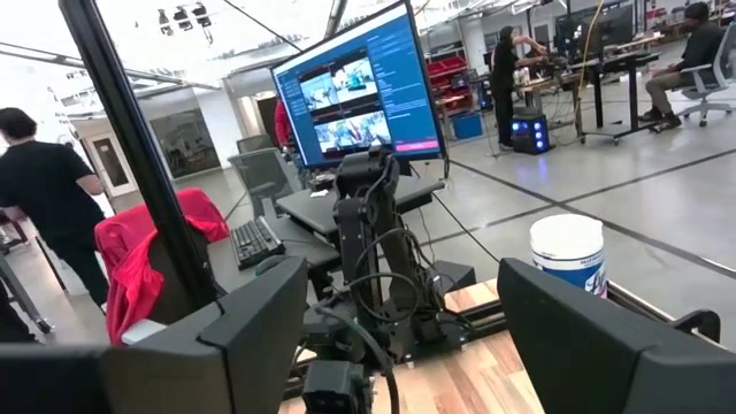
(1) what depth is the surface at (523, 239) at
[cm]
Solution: 292.0 centimetres
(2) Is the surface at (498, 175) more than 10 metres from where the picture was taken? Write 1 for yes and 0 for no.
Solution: 0
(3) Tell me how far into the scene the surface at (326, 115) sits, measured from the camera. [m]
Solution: 1.342 metres
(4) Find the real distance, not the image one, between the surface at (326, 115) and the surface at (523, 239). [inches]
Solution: 85.5 inches
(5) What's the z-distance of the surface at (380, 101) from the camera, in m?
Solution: 1.133 metres
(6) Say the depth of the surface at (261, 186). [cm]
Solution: 288.5 centimetres
